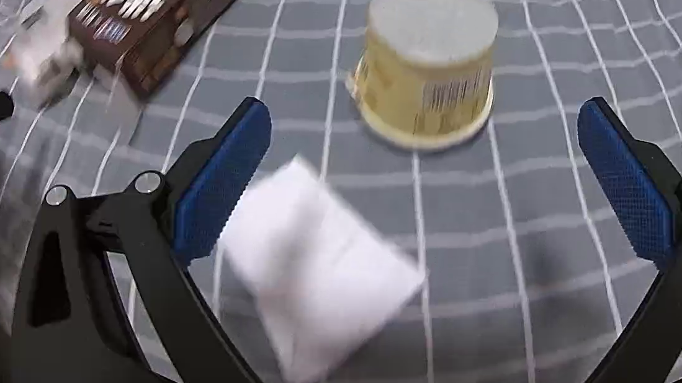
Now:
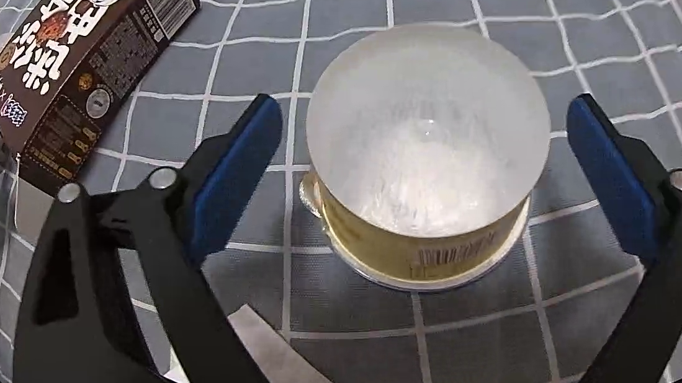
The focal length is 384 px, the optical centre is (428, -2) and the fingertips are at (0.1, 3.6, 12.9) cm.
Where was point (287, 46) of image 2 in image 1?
[331, 6]
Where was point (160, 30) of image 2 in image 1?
out of view
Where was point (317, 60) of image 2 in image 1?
[355, 15]
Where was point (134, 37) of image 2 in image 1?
out of view
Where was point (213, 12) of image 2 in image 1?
out of view
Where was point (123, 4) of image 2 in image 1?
out of view
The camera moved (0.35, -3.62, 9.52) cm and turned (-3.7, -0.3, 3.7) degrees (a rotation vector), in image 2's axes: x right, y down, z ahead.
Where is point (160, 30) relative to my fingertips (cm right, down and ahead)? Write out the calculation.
Same point in image 1: out of view, so can't triangulate
Depth by eye ≈ 18.2 cm
Right of the camera ≈ -15.5 cm
Down from the camera ≈ 1.8 cm
Offset = (right, down, depth) − fingertips = (-15.5, 1.8, 18.2) − (0.1, 3.6, 12.9) = (-15.6, -1.8, 5.3) cm
Would the fingertips close on that exact spot? no
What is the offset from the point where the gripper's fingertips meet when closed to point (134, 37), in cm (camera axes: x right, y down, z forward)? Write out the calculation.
Same point in image 1: out of view, so can't triangulate
Depth by eye ≈ 16.3 cm
Right of the camera ≈ -15.9 cm
Down from the camera ≈ 2.1 cm
Offset = (right, down, depth) − fingertips = (-15.9, 2.1, 16.3) − (0.1, 3.6, 12.9) = (-16.0, -1.5, 3.4) cm
Would the fingertips close on that exact spot? no
